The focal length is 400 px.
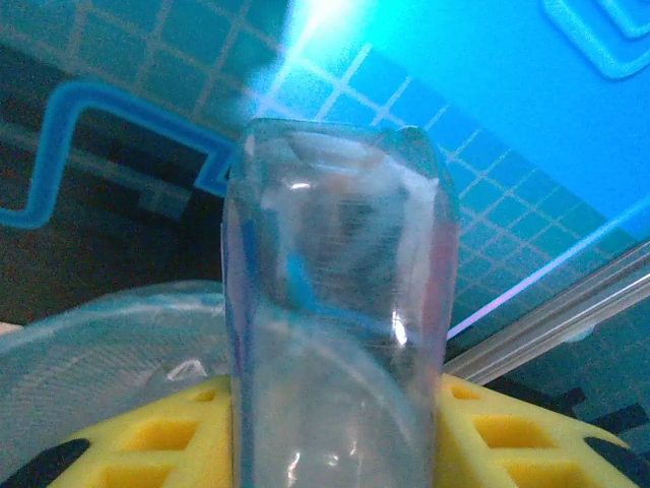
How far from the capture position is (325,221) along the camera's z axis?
67 millimetres

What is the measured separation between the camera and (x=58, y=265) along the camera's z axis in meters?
0.35

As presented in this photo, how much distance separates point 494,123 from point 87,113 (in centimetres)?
28.8

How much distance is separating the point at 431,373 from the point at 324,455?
0.075 ft

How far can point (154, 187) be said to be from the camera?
1.004 feet

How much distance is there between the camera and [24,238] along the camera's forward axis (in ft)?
1.06

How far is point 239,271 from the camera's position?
0.07 m

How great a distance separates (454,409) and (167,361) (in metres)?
0.17

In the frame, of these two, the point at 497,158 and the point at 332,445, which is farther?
the point at 497,158

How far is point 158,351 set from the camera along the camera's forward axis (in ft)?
0.64

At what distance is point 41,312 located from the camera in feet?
1.28

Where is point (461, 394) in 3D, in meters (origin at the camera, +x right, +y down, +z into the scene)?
(0.027, 0.030, 0.080)

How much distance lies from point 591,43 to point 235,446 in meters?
0.33

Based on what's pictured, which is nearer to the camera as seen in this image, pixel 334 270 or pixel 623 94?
pixel 334 270

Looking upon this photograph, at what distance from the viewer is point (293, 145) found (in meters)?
0.07

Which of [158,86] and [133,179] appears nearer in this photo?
[158,86]

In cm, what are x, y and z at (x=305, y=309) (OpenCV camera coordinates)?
(-0.4, 1.0, 6.7)
